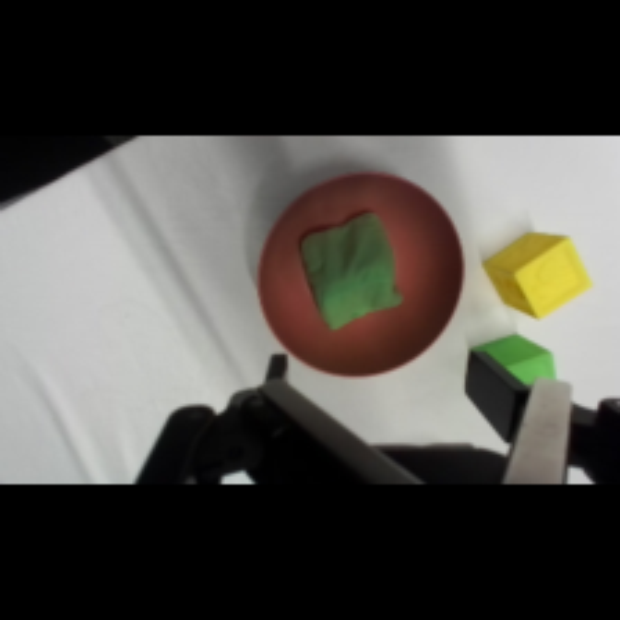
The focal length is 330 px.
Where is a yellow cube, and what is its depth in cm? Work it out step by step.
Position in the image: (538, 275)
Edges: (519, 242), (559, 305)
Apparent size = √((559 − 519)² + (305 − 242)²) = 75 px
Physical size ≈ 6.9 cm
Depth = focal length × physical size / apparent size = 330 × 6.9 / 75 = 30.4 cm
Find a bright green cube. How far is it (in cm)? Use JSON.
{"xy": [521, 358], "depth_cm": 32.8}
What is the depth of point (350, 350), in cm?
33.1
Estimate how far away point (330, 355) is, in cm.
32.1
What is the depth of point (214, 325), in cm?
34.9
